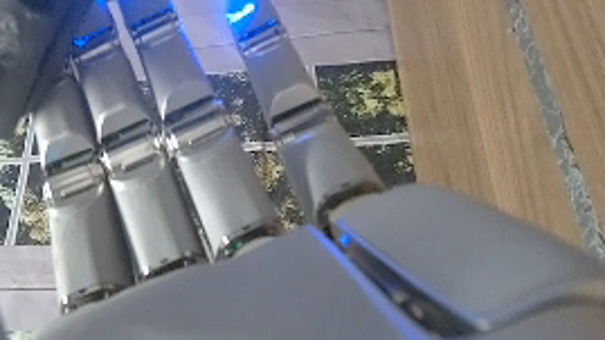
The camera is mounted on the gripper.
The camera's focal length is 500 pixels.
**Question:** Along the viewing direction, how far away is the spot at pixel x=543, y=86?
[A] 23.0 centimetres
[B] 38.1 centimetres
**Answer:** [B]

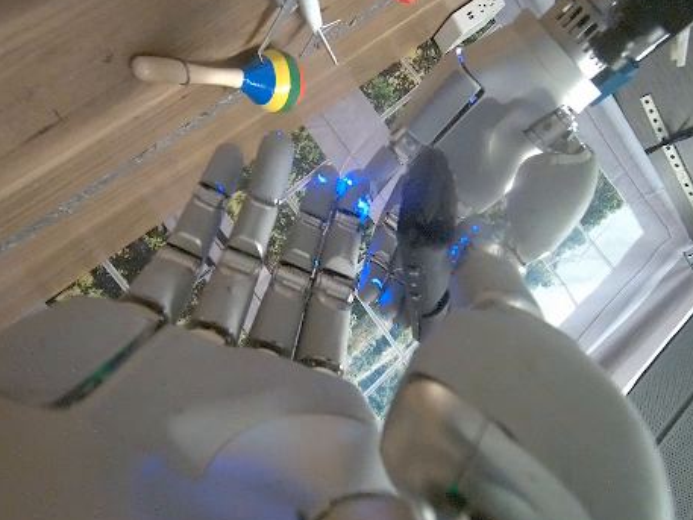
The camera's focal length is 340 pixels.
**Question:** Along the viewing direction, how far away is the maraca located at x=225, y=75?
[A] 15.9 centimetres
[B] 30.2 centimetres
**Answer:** [B]

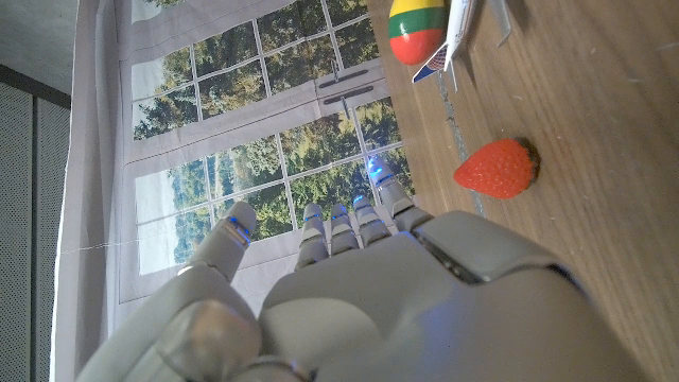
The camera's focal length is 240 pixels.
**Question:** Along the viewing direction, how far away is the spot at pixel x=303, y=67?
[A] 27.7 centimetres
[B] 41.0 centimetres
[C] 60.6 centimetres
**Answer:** [C]

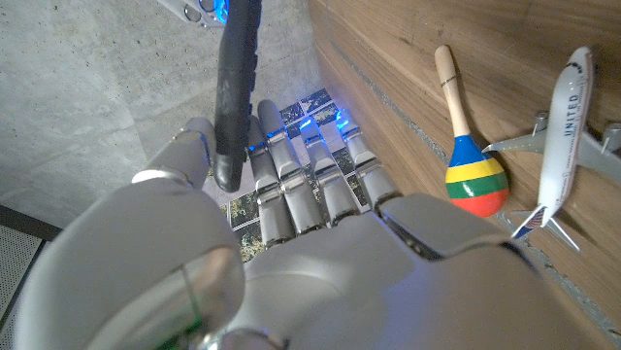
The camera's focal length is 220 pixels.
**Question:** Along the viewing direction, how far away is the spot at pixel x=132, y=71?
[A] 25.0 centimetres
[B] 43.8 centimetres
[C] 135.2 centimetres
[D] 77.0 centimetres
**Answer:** [D]

